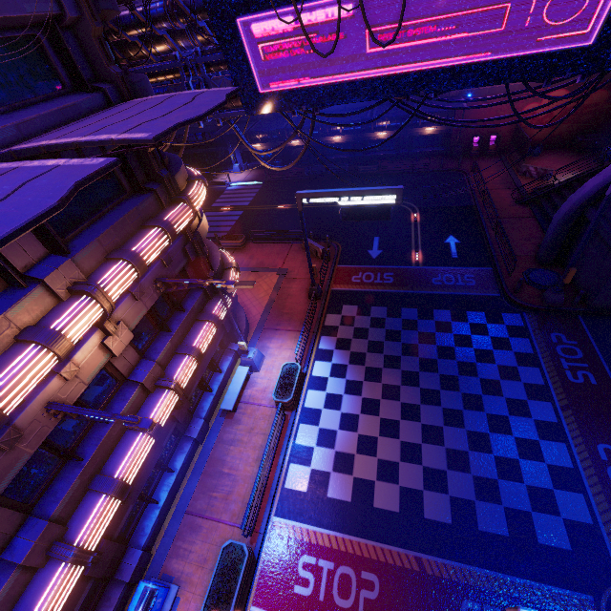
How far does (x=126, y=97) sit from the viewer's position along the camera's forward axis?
30.6ft

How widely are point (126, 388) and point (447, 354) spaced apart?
1478 cm

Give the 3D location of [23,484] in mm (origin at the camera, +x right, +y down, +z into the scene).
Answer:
(-7438, 4720, 8055)

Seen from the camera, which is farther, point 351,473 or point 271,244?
point 271,244

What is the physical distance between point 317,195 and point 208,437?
13.1m

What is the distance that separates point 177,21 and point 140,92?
5082 mm

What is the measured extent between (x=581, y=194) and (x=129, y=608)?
2666cm

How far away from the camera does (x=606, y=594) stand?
9.32 metres

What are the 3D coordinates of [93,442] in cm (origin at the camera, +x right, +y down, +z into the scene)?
(-652, 421, 938)

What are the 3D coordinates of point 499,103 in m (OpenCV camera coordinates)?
(8.54, -8.88, 13.43)

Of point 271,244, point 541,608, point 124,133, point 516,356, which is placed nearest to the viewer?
point 124,133

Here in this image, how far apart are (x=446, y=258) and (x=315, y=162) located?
23150 mm

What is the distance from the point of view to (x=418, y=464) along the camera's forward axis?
12.6 m

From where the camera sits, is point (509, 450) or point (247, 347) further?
point (247, 347)

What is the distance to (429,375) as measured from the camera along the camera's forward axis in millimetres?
15422

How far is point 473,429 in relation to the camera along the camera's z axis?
1329 centimetres

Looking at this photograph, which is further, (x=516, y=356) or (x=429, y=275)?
(x=429, y=275)

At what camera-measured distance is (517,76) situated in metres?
11.4

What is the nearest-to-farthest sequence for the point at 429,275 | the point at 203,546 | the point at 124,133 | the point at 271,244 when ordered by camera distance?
the point at 124,133, the point at 203,546, the point at 429,275, the point at 271,244

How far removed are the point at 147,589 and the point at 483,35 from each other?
21852 millimetres

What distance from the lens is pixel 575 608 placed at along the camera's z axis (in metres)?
9.21

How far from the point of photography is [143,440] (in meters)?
10.0

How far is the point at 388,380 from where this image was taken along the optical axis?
51.1 feet
